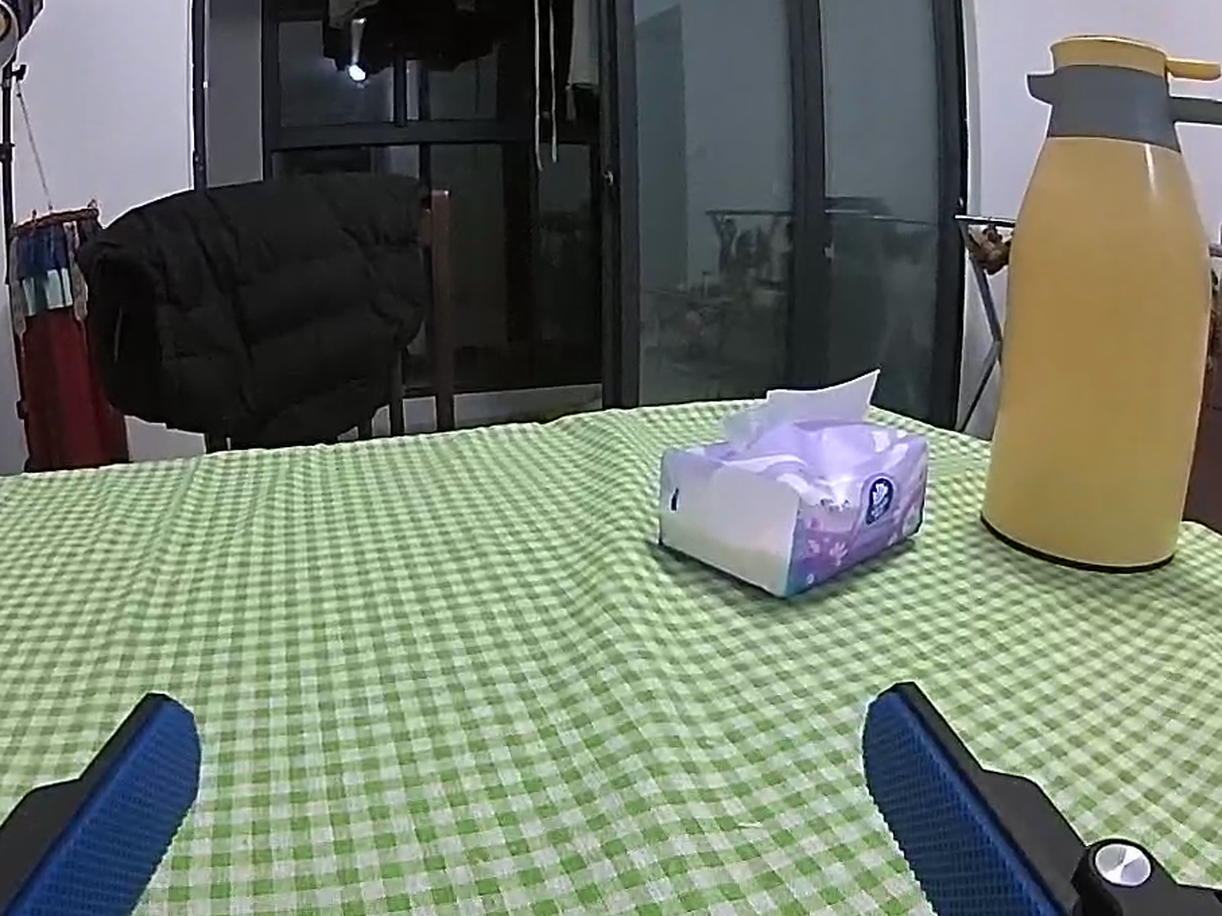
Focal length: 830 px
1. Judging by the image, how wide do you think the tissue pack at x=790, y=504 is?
10.1 cm
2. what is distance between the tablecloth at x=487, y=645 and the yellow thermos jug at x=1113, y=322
37.5 cm
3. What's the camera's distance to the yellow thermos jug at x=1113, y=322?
37.3 cm
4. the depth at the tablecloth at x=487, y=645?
36.4 cm
